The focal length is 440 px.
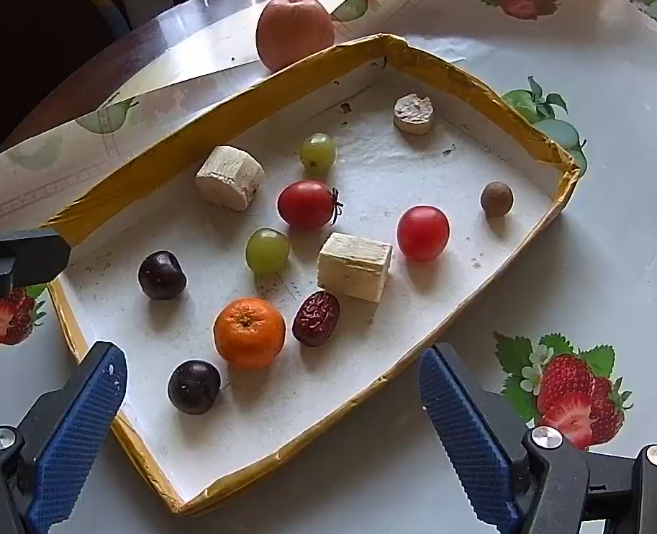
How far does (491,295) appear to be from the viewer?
0.810ft

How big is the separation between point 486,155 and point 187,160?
8.19 inches

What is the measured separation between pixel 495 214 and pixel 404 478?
6.41 inches

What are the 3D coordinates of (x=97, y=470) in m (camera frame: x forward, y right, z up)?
(0.194, -0.117, -0.111)

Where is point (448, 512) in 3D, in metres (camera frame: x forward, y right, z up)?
(0.186, 0.061, -0.118)

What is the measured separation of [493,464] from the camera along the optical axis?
7.8 cm

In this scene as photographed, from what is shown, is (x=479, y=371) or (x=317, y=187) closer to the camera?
(x=479, y=371)

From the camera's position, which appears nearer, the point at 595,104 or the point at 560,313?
the point at 560,313

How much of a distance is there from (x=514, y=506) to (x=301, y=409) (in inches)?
6.05

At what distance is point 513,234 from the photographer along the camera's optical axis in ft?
0.864

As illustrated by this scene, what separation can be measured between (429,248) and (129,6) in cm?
122.0

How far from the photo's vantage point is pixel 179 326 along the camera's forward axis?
23.8 cm

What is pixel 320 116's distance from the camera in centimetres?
32.2

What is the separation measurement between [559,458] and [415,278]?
18.0 centimetres

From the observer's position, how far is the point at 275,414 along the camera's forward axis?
0.212 meters

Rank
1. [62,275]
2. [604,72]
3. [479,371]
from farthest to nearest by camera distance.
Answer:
[604,72], [62,275], [479,371]

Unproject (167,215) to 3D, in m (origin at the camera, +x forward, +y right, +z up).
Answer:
(0.279, -0.107, 0.033)

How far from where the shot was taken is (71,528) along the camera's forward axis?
17.4 centimetres

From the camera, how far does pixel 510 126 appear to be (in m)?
0.277

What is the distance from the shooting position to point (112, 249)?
266mm

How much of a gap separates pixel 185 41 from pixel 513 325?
1.567ft

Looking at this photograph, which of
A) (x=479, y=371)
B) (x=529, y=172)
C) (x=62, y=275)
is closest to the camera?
(x=479, y=371)
